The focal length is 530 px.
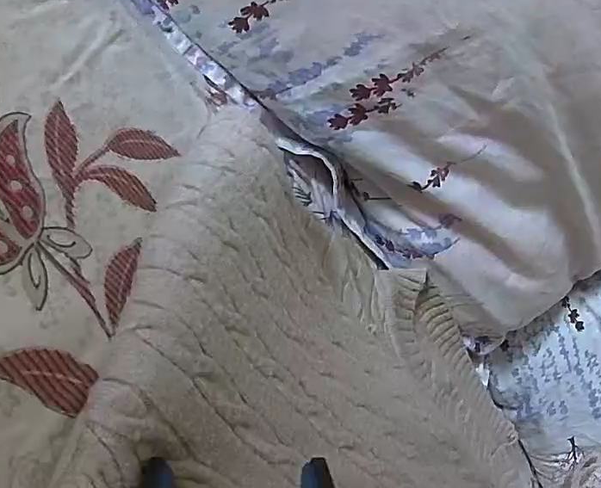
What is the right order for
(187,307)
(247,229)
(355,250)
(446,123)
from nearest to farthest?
(187,307) < (247,229) < (446,123) < (355,250)

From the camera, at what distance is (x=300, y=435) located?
16.6 cm

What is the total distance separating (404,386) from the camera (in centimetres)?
26.0

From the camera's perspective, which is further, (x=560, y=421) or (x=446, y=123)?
(x=560, y=421)

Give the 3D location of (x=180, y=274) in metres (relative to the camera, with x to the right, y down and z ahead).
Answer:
(-0.035, 0.008, 0.150)

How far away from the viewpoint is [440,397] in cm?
30.5

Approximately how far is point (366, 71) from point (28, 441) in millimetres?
199

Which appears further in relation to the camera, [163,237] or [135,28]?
[135,28]

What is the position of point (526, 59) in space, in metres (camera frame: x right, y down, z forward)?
(0.107, -0.090, 0.224)

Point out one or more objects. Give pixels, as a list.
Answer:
- cream cable-knit sweater (240, 372)

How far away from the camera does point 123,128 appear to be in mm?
180

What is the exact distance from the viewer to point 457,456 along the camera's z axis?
289 millimetres

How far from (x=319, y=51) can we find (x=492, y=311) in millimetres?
197

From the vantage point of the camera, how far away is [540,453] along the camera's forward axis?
46.6 centimetres

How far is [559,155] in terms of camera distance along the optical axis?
0.862ft

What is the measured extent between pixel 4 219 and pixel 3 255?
0.035 feet

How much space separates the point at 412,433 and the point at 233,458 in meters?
0.136

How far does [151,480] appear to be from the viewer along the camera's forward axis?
95 millimetres
